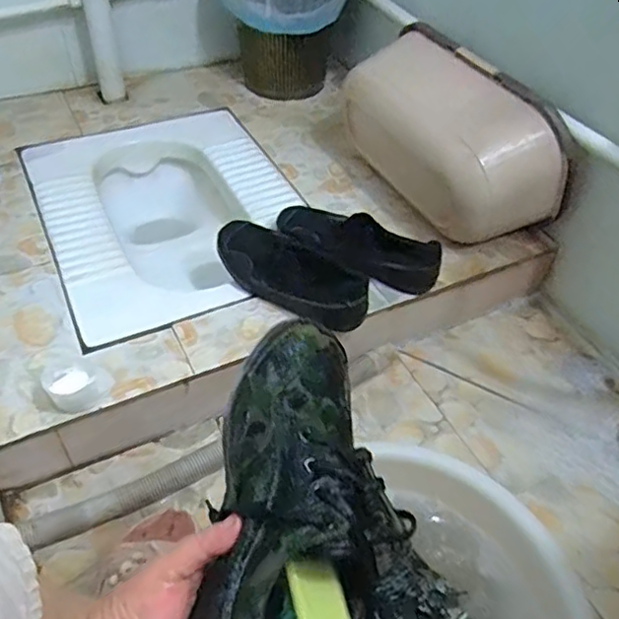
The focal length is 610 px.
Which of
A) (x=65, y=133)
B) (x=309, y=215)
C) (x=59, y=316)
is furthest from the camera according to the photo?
(x=65, y=133)

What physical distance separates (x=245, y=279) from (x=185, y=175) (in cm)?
40.3

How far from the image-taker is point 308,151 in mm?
1128

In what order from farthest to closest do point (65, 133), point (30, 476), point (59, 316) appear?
point (65, 133) > point (59, 316) > point (30, 476)

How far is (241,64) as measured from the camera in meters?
1.273

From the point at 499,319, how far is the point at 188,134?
673mm

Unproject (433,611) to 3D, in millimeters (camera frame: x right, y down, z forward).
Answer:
(124, 302, 609)

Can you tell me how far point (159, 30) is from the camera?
4.027ft

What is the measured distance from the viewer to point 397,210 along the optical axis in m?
1.022

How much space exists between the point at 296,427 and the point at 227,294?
51.4 cm

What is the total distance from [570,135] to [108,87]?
0.911 meters

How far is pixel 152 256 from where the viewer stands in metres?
1.126

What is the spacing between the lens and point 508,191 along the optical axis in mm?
847

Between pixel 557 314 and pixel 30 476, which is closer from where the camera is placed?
pixel 30 476

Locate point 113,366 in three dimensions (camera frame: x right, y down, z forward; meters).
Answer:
(-0.250, 0.072, 0.779)

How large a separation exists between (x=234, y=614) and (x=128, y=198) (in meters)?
0.979

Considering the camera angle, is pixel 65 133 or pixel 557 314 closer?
pixel 557 314

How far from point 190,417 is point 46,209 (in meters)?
0.444

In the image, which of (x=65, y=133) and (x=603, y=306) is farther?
(x=65, y=133)

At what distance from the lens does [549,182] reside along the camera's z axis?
2.817ft

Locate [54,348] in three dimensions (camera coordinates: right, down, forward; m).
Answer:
(-0.335, 0.051, 0.802)

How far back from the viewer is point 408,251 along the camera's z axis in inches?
34.05

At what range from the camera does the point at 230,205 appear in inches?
47.64
